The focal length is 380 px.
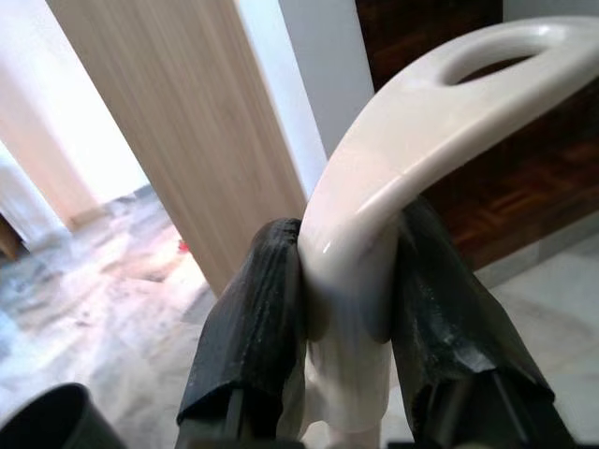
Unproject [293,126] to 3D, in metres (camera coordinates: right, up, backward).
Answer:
(-0.015, 0.236, -0.980)

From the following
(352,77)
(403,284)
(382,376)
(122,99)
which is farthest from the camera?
(122,99)

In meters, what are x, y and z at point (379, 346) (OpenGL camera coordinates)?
(0.018, -0.028, -0.083)

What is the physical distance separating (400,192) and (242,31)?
1115 mm

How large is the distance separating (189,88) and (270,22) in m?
0.366

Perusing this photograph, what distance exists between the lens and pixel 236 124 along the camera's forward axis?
1.136 metres

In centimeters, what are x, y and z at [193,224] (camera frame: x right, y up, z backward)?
(-34.6, -2.0, -123.4)

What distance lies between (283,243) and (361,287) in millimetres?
17

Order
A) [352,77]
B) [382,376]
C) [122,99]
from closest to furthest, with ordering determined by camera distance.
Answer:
1. [382,376]
2. [352,77]
3. [122,99]

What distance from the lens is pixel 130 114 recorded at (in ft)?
3.458

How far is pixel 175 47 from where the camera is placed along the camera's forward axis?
102.0 cm

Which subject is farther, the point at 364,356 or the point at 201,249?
the point at 201,249

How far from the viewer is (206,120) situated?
1109mm

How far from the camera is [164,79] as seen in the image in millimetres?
1041

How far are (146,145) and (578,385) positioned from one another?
1.237 m

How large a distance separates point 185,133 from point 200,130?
0.044 meters

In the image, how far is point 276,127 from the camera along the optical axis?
1168 mm

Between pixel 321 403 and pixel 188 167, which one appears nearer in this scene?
pixel 321 403

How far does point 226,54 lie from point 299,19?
0.395m

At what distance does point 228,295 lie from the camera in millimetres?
66

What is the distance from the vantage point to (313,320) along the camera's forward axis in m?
0.079

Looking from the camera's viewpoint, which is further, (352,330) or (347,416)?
(347,416)

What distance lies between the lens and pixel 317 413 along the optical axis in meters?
0.103
